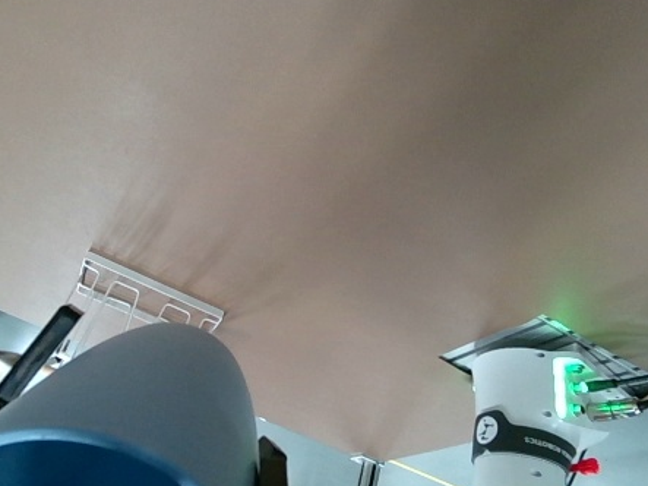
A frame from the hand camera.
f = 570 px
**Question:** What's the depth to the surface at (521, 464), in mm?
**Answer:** Around 666mm.

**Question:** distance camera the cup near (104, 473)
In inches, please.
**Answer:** It's roughly 7.1in from the lens.

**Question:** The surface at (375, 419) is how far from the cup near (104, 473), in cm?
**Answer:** 101.0cm or so.

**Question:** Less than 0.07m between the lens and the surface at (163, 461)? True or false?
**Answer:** False

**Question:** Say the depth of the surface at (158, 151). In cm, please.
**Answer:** About 62.4cm from the camera.

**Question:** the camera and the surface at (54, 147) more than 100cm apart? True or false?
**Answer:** False

